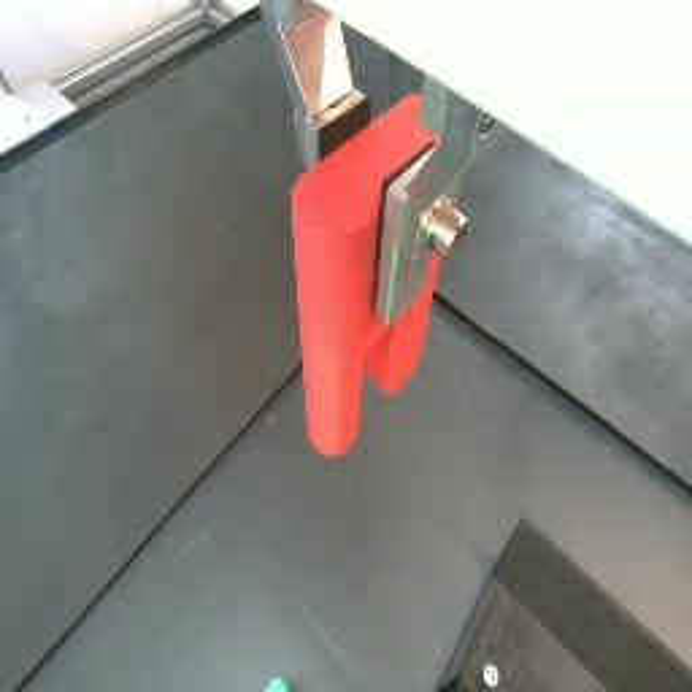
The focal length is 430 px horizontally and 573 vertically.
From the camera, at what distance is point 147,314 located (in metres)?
0.317

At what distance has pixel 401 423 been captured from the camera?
37.3 centimetres

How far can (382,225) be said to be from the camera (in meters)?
0.132

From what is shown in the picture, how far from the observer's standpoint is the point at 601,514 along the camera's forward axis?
33.5cm

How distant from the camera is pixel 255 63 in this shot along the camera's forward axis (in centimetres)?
36.3

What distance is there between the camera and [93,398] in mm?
298

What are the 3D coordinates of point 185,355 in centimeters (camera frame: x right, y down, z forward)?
(-12.1, 0.4, 33.3)

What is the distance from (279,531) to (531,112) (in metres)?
0.305

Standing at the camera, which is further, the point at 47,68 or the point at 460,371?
the point at 47,68

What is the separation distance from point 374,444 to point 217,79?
0.262 m

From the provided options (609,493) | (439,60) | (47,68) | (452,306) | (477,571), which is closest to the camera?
(439,60)

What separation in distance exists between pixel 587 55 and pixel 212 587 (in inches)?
12.87

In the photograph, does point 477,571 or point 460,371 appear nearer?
point 477,571

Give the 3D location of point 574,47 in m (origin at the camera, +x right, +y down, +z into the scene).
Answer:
(0.034, -0.033, 0.061)

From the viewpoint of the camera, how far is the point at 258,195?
0.367 m

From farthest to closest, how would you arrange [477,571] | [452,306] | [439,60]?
1. [452,306]
2. [477,571]
3. [439,60]

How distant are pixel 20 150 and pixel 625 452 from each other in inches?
19.46

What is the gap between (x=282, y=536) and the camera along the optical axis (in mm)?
329

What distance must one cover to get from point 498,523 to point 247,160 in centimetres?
30.4

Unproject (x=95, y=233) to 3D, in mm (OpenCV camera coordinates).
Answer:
(-171, -61, 297)

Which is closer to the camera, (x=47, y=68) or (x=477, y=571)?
(x=477, y=571)

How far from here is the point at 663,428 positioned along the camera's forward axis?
0.340m

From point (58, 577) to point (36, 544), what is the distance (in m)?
0.023
